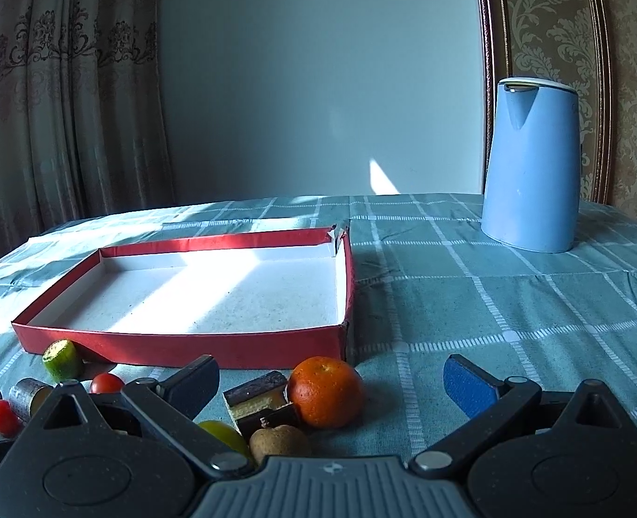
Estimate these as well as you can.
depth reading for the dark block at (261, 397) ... 175 mm
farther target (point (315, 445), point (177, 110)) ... Point (177, 110)
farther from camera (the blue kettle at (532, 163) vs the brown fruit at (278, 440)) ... The blue kettle
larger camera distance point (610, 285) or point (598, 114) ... Point (598, 114)
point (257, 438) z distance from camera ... 155 mm
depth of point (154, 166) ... 1349 mm
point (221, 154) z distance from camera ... 1295 mm
